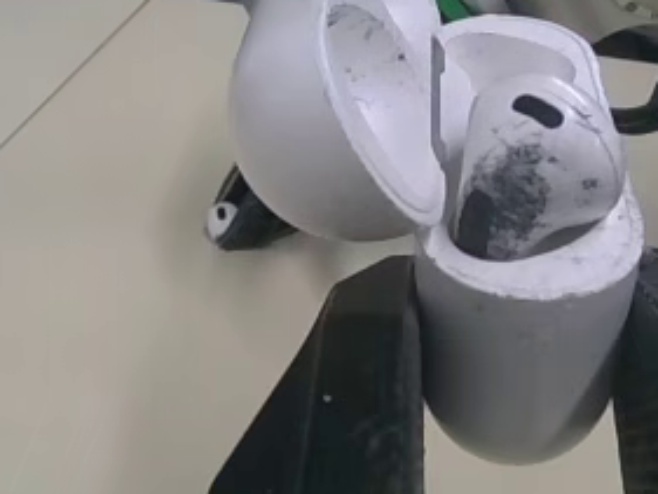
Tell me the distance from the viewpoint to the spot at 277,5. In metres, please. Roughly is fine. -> Maybe 0.08 meters.
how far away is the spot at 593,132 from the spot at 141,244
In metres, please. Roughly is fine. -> That's roughly 0.33 meters.
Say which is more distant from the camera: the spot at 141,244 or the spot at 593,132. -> That's the spot at 141,244.
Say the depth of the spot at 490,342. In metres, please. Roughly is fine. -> Roughly 0.08 meters from the viewpoint.
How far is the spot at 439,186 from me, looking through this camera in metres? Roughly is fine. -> That's 0.08 meters.
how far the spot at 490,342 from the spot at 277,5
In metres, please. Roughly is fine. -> Somewhere around 0.03 meters.
